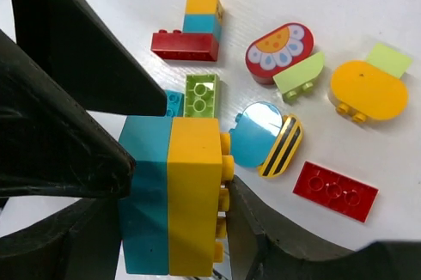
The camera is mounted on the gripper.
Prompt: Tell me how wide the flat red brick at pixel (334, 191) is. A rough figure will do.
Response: Something like 3 centimetres.

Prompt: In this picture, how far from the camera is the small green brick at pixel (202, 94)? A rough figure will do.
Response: About 33 centimetres from the camera.

